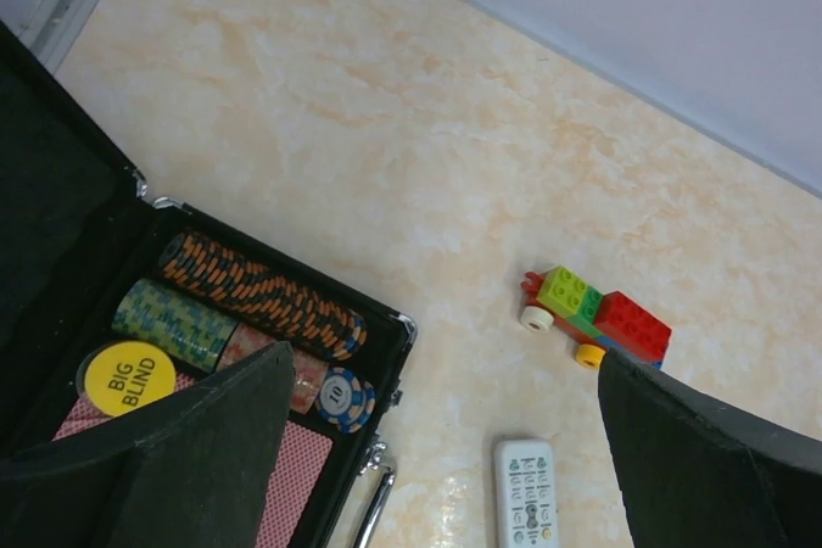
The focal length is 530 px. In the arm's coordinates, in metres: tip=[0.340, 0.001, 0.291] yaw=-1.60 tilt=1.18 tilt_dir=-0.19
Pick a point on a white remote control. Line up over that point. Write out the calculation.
White remote control: at (524, 459)
Where the gripper would land: (315, 410)
Gap right in the image ≈ 0.170 m
Gap up in the image ≈ -0.035 m
Image right, in the arm's axes = (cos(yaw), sin(yaw)) = (cos(-1.60), sin(-1.60)) = (-0.029, -1.000)
Image up, in the arm's axes = (-sin(yaw), cos(yaw)) = (1.000, -0.029)
Move = gap right × image right + gap up × image up = 0.170 × (-0.029, -1.000) + (-0.035) × (1.000, -0.029) = (-0.040, -0.169) m
New position = tip + move = (0.340, 0.001) + (-0.040, -0.169) = (0.300, -0.168) m
Length of the move = √((-0.040)² + (-0.169)²) = 0.174 m
Lined up before moving (within 0.02 m)? 0.174 ≥ 0.02, so no
